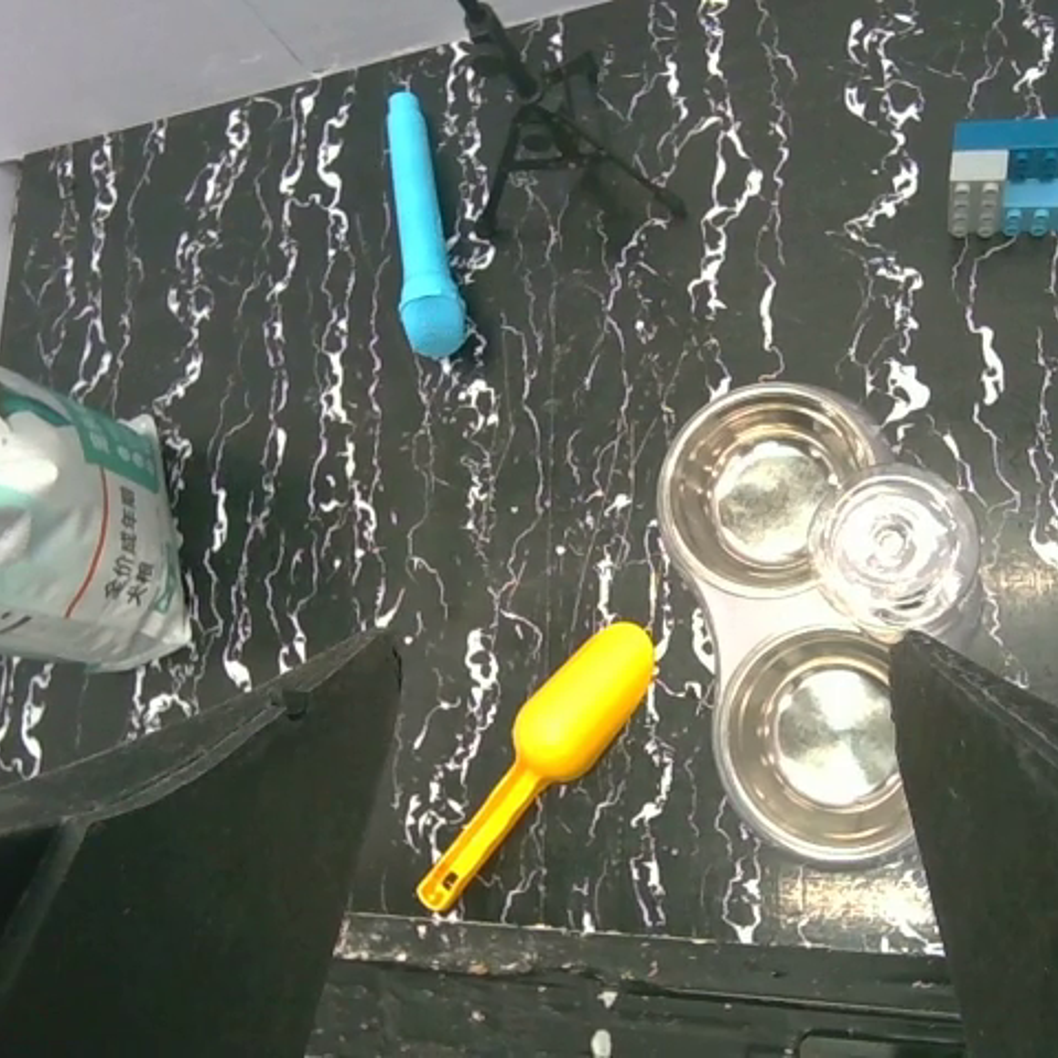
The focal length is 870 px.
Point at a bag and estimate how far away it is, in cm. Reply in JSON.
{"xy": [58, 523], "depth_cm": 57.7}
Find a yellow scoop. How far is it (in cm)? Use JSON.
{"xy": [571, 717], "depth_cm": 55.9}
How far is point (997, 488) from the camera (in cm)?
53.9
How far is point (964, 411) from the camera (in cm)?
55.3
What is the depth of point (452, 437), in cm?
66.5
